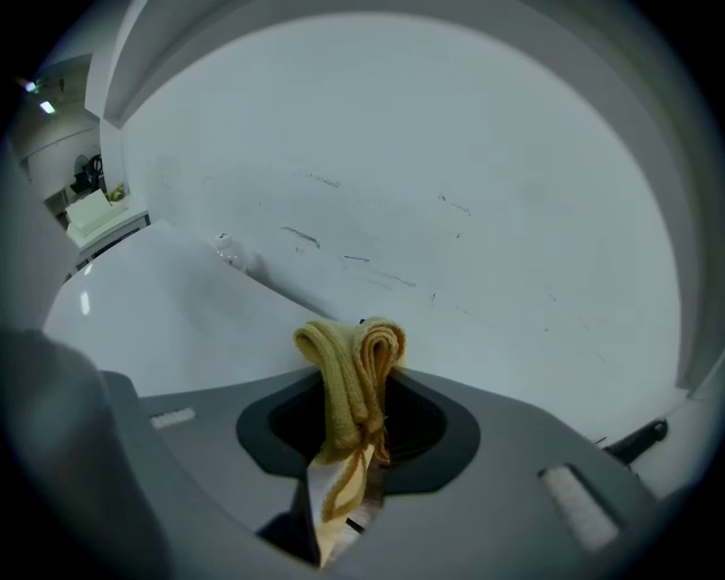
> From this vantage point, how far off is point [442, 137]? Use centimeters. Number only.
14.2
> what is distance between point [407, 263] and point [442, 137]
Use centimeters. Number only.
16.6
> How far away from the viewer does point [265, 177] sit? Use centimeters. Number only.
23.3
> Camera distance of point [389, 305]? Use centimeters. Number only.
29.2
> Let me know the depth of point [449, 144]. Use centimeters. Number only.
14.4
